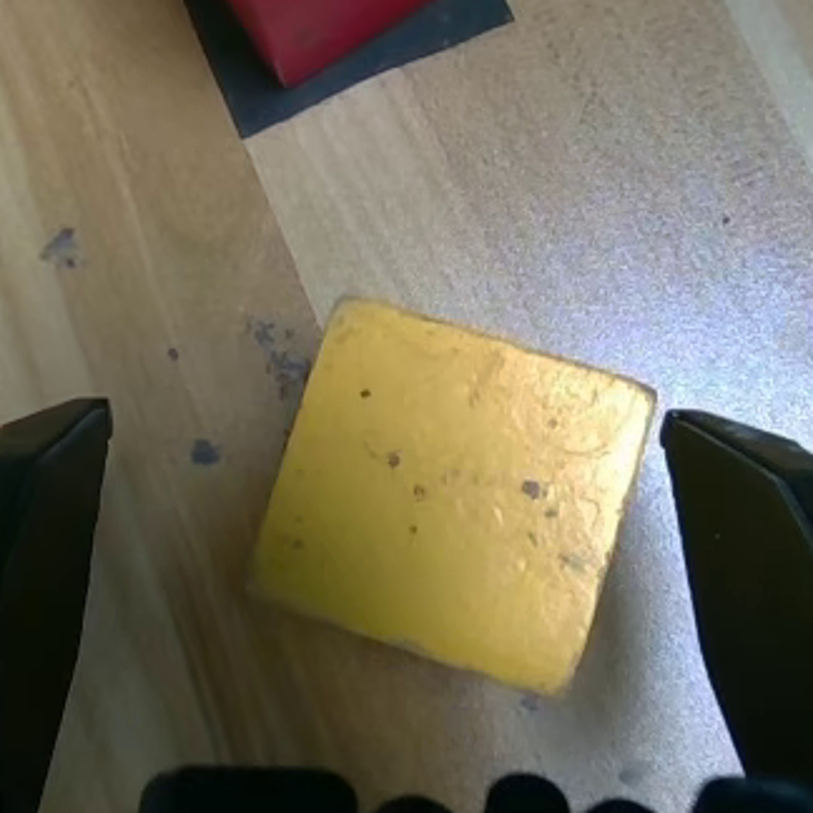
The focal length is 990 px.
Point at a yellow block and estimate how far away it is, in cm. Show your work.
Position in the image: (460, 465)
Edges: (289, 445), (611, 544)
Apparent size = sqrt((611 - 289)^2 + (544 - 445)^2) = 337 px
Actual size ≈ 3.9 cm
Distance = focal length * actual size / apparent size = 990 * 3.9 / 337 = 11.5 cm
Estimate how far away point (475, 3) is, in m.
0.167
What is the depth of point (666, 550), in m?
0.148
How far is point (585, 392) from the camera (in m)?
0.116
